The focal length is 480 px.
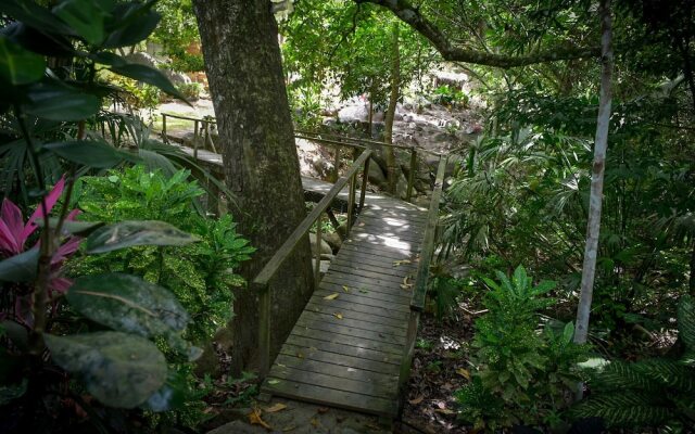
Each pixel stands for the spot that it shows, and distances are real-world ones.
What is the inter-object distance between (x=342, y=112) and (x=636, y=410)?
14203 millimetres

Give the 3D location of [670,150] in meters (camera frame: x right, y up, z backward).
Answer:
(3.69, 0.76, -5.53)

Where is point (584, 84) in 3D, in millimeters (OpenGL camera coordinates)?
(4059, 2276, -8281)

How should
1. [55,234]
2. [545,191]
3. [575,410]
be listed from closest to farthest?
[55,234]
[575,410]
[545,191]

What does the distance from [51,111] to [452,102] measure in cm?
1878

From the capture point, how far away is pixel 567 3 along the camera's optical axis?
3.59 meters

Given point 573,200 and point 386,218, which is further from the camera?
point 386,218

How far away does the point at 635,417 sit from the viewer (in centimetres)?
268

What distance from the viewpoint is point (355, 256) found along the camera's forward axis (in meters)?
5.82

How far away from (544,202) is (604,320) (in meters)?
1.34

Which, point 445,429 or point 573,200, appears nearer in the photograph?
point 445,429

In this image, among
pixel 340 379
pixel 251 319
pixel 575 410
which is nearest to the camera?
pixel 575 410

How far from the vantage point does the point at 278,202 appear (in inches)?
174

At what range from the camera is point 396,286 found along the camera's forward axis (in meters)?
5.23

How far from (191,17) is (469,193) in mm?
11060

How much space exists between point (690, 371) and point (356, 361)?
2.23 metres

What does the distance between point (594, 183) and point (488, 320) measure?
1374mm

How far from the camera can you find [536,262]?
19.2 ft

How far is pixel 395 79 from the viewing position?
11102 mm

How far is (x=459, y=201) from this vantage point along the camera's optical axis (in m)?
6.44

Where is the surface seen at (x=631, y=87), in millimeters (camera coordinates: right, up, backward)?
(4131, 1888, -7043)

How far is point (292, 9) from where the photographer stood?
534cm

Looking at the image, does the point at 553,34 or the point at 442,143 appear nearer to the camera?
the point at 553,34
